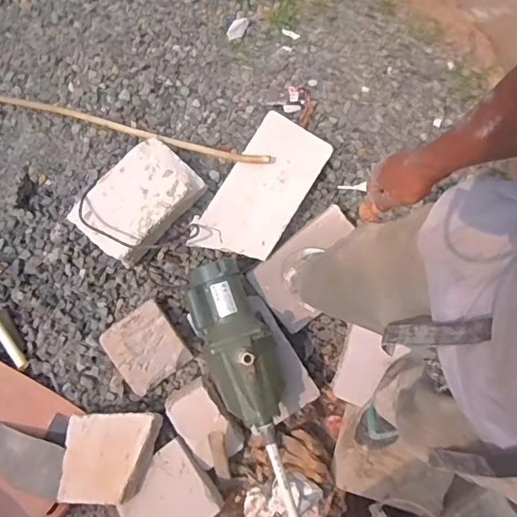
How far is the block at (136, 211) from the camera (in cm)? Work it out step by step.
Edges: (179, 157), (94, 244)
True size ≈ 31.8 cm
Size in the image = √((179 - 94)² + (244 - 157)²) = 122 px
Focal length ≈ 480 px
Depth = focal length × true size / size in the image = 480 × 31.8 / 122 = 125.1 cm
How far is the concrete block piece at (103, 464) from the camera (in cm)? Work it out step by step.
Edges: (57, 501), (162, 417)
True size ≈ 33.2 cm
Size in the image = √((162 - 57)² + (501 - 417)²) = 134 px
Depth = focal length × true size / size in the image = 480 × 33.2 / 134 = 118.9 cm
